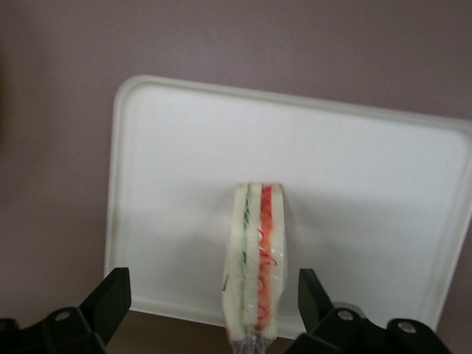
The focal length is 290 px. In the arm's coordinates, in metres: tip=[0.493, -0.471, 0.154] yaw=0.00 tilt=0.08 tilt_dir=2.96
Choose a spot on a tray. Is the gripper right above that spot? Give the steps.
Tray: pixel (184, 147)
Spot straight below the gripper: (234, 216)
Error right in the image ≈ -0.055 m
Error up in the image ≈ 0.066 m
Image right, in the arm's axes = (cos(yaw), sin(yaw)) = (cos(0.00), sin(0.00)) = (1.000, 0.000)
Image up, in the arm's axes = (-sin(yaw), cos(yaw)) = (0.000, 1.000)
Move = error right · image right + error up · image up = -0.055 · (1.000, 0.000) + 0.066 · (0.000, 1.000) = (-0.055, 0.066) m
Goal = tip + move = (0.493, -0.471) + (-0.055, 0.066) = (0.438, -0.405) m
Length of the move = √((-0.055)² + 0.066²) = 0.086 m
Lined up (within 0.02 m)? 0.086 ≥ 0.02, so no
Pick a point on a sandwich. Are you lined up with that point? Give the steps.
Sandwich: pixel (254, 269)
Spot straight below the gripper: (234, 216)
Error right in the image ≈ 0.020 m
Error up in the image ≈ -0.041 m
Image right, in the arm's axes = (cos(yaw), sin(yaw)) = (cos(0.00), sin(0.00)) = (1.000, 0.000)
Image up, in the arm's axes = (-sin(yaw), cos(yaw)) = (0.000, 1.000)
Move = error right · image right + error up · image up = 0.020 · (1.000, 0.000) + (-0.041) · (0.000, 1.000) = (0.020, -0.041) m
Goal = tip + move = (0.493, -0.471) + (0.020, -0.041) = (0.513, -0.512) m
Length of the move = √(0.020² + (-0.041)²) = 0.046 m
Lined up (within 0.02 m)? 0.046 ≥ 0.02, so no
